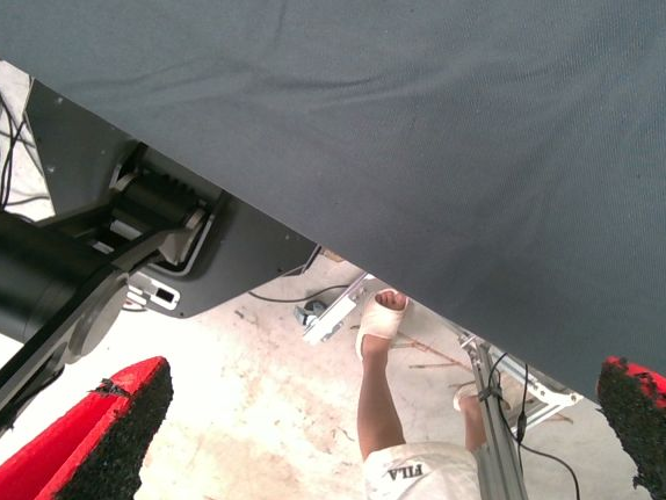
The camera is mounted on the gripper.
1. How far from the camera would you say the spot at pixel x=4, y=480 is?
That's 6.3 centimetres.
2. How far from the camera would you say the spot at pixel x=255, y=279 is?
That's 95.5 centimetres.
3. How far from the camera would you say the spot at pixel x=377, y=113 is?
That's 23.4 centimetres.
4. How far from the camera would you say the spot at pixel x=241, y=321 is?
That's 129.9 centimetres.
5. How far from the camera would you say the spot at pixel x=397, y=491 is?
That's 84.3 centimetres.
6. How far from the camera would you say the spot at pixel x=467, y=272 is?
That's 26.9 centimetres.
